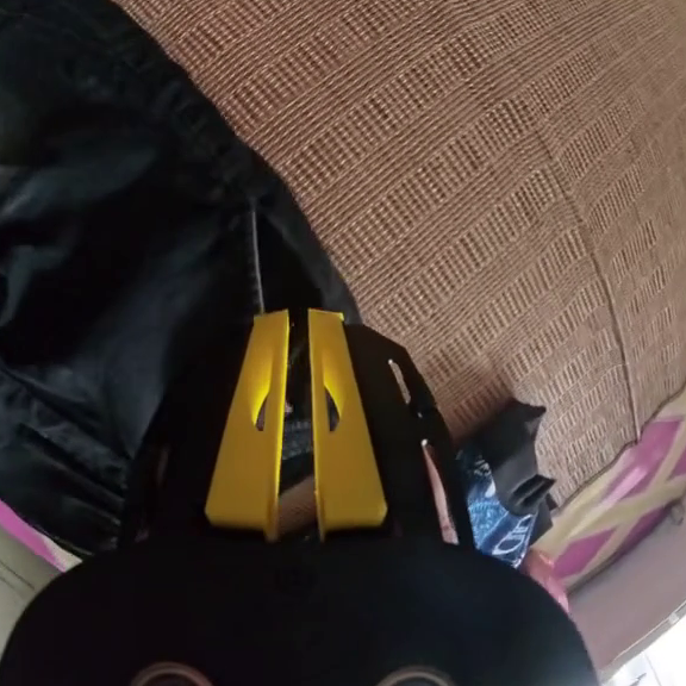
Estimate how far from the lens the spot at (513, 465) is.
Estimated at 270 millimetres.
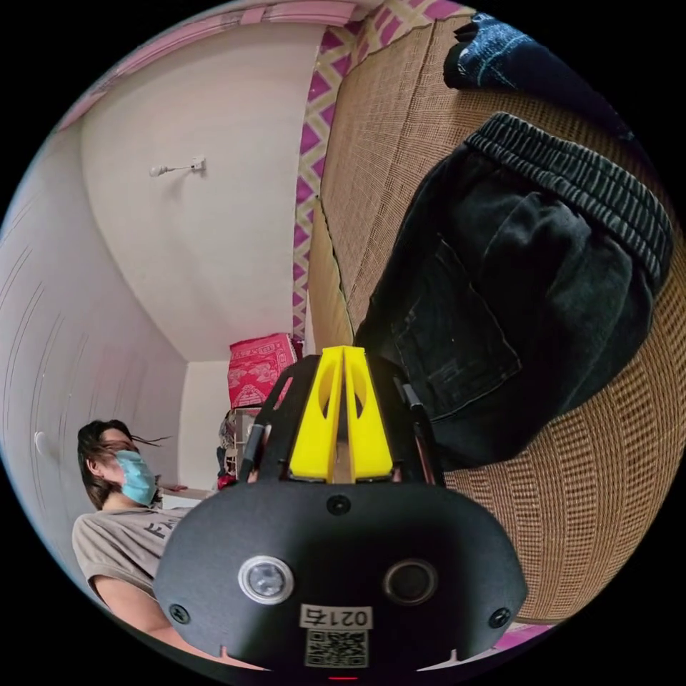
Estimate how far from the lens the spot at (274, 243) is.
Estimated at 1449 millimetres.
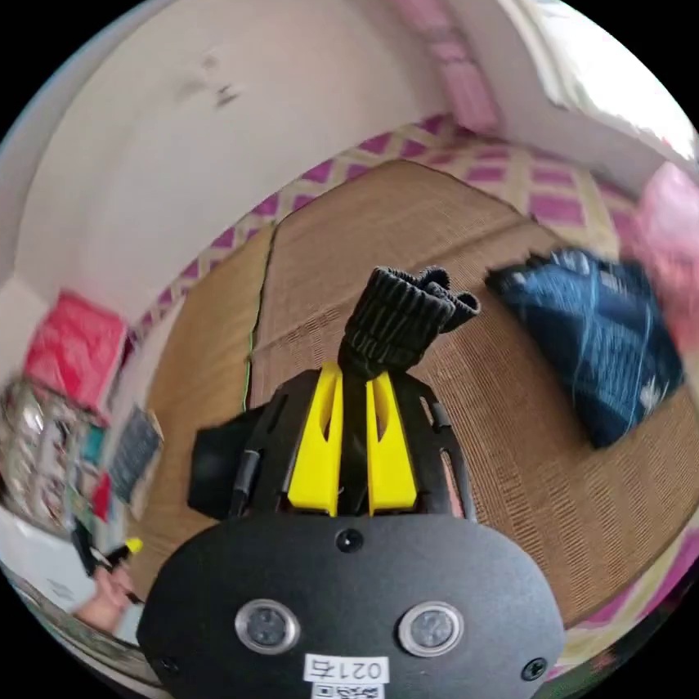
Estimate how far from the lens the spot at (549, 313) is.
Estimated at 312 millimetres.
